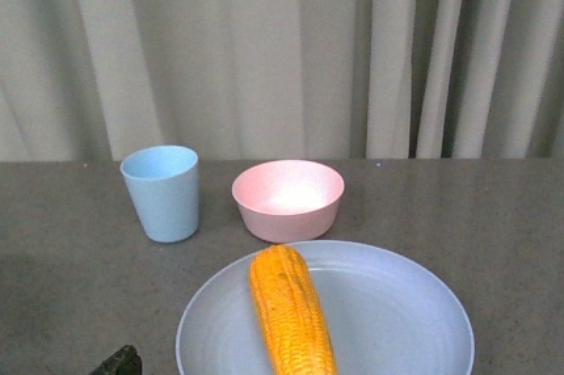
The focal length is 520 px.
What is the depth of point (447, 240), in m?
0.542
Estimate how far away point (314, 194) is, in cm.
59.2
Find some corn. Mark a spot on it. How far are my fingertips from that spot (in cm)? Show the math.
Where the fingertips would meet: at (353, 358), depth ≈ 10.0 cm
Corn: at (290, 314), depth ≈ 37.6 cm
Forward = object depth − fingertip depth = 37.6 − 10.0 = 27.6 cm
Right of the fingertips ≈ -2.4 cm
Down from the fingertips ≈ 3.0 cm
Distance = √(forward² + right² + down²) = √(27.6² + (-2.4)² + 3.0²) = 27.9 cm
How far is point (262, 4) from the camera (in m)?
0.586
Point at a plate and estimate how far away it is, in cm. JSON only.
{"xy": [400, 332], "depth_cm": 42.1}
